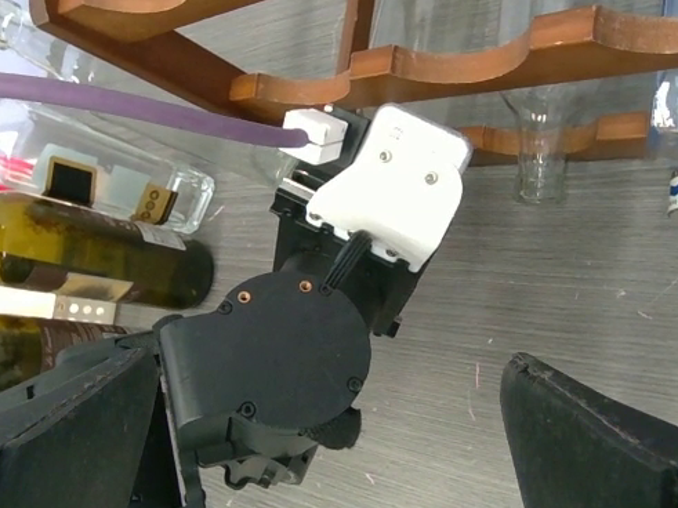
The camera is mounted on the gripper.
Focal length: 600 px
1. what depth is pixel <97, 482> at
112 millimeters.
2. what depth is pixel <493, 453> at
382 millimeters.
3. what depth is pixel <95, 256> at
482 millimeters.
